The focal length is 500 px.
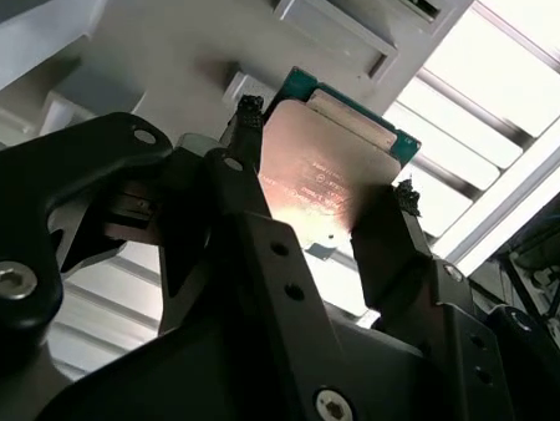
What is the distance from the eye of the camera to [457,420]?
7.2 centimetres

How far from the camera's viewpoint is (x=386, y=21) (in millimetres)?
224

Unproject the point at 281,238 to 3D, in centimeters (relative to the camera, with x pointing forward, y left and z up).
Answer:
(8.9, 0.0, -0.5)

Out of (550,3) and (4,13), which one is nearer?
(4,13)

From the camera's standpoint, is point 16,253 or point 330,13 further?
point 330,13

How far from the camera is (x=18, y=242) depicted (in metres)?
0.070

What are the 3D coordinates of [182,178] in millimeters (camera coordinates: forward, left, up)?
(108, 21, 7)

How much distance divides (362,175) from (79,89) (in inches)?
5.70

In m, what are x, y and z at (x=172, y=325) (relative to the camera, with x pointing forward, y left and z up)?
(0.098, 0.021, -0.023)

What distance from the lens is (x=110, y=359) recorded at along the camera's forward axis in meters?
0.371

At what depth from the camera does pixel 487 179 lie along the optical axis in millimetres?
279

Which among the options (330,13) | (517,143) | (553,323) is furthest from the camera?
(553,323)

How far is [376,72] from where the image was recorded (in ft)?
0.749

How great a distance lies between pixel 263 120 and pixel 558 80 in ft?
0.609

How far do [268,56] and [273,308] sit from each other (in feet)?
0.607

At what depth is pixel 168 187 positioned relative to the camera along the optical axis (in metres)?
0.105

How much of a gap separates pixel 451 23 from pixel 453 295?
161mm

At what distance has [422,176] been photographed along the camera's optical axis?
0.916 feet

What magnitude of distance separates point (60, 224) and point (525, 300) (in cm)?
119.6

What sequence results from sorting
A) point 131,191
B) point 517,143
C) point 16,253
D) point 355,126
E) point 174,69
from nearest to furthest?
point 16,253, point 131,191, point 355,126, point 174,69, point 517,143

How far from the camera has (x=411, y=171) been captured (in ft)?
0.910
